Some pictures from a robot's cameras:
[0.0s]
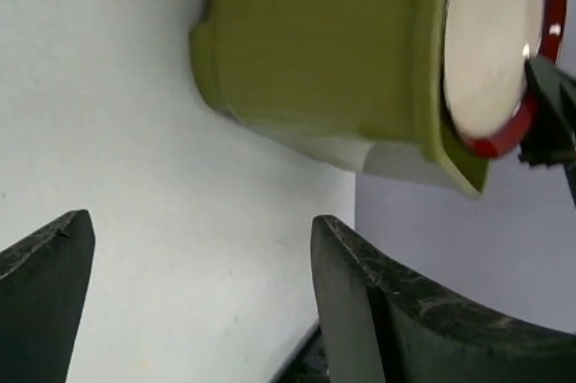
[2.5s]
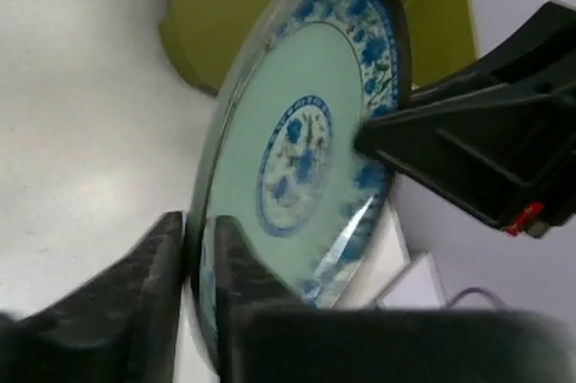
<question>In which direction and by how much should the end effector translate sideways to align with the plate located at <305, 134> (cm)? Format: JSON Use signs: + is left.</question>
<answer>{"left_cm": -3.8}</answer>
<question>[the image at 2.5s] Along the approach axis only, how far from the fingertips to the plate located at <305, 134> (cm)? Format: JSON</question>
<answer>{"estimate_cm": 6.0}</answer>
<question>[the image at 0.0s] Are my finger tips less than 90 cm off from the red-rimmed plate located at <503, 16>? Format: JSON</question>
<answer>{"estimate": true}</answer>
